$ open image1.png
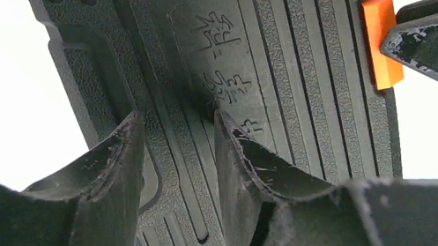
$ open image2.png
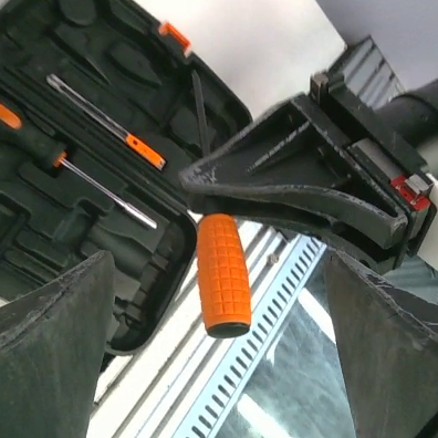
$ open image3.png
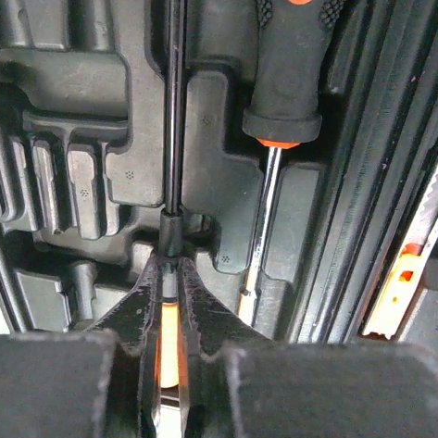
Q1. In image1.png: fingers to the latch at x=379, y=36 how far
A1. Around 0.089 m, I'd say.

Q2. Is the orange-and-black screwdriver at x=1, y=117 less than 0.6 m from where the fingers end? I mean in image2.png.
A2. Yes.

